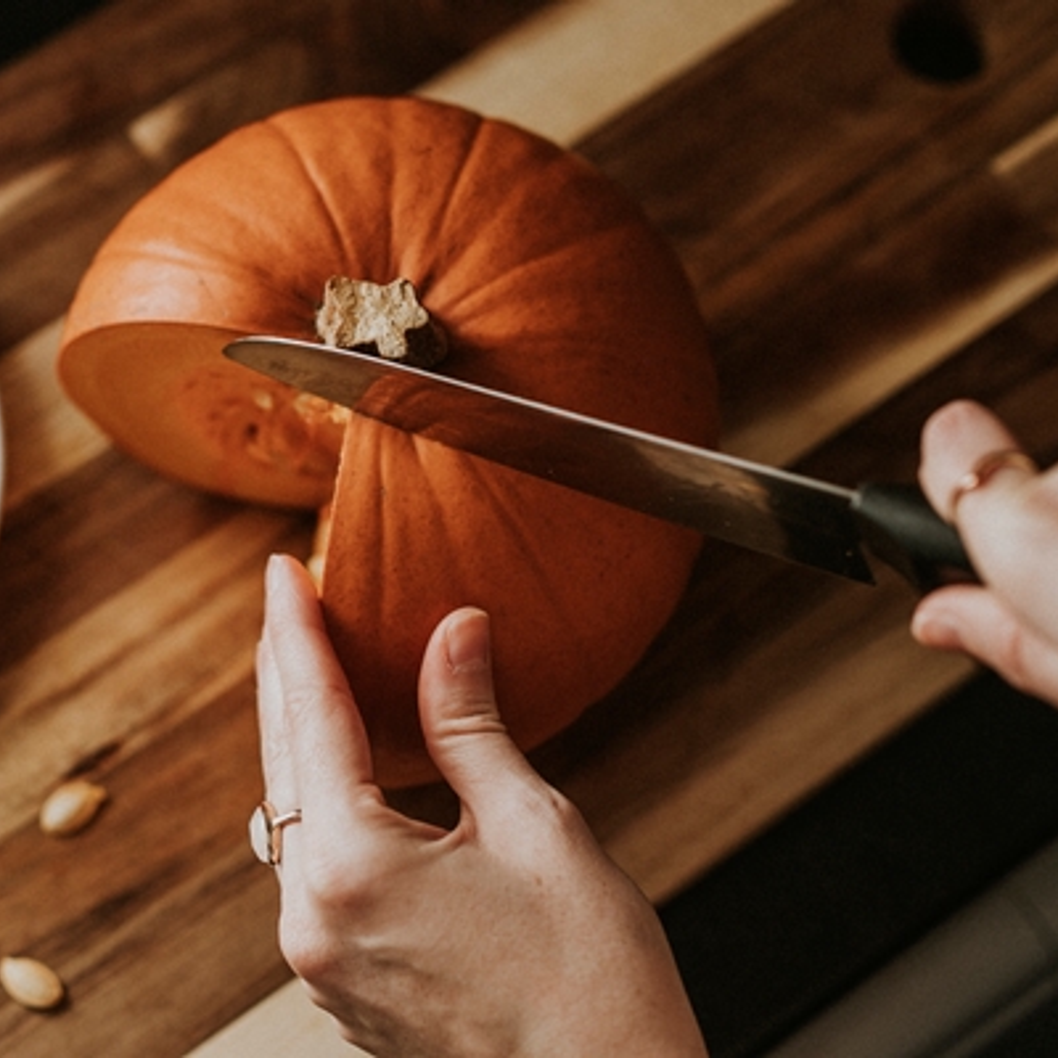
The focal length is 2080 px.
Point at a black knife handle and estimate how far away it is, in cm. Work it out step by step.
Position in the image: (911, 535)
Edges: (858, 488), (969, 583)
Span in the image = sqrt((969 - 858)^2 + (583 - 488)^2) = 146 px
Real span ≈ 3.7 cm
Depth = focal length * real span / span in the image = 2080 * 3.7 / 146 = 52.7 cm
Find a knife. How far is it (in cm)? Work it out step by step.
Position in the image: (633, 466)
Edges: (226, 350), (972, 567)
Span in the image = sqrt((972 - 226)^2 + (567 - 350)^2) = 777 px
Real span ≈ 21.8 cm
Depth = focal length * real span / span in the image = 2080 * 21.8 / 777 = 58.4 cm
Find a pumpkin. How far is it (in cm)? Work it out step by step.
Position in the image: (382, 485)
Edges: (202, 157), (646, 644)
Span in the image = sqrt((646 - 202)^2 + (644 - 157)^2) = 659 px
Real span ≈ 19.6 cm
Depth = focal length * real span / span in the image = 2080 * 19.6 / 659 = 61.9 cm
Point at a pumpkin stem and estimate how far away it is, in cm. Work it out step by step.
Position in the image: (379, 321)
Edges: (324, 300), (445, 345)
Span in the image = sqrt((445 - 324)^2 + (345 - 300)^2) = 129 px
Real span ≈ 3.7 cm
Depth = focal length * real span / span in the image = 2080 * 3.7 / 129 = 59.7 cm
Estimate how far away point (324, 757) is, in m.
0.578
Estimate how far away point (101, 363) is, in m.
0.654
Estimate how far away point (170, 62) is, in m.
0.757
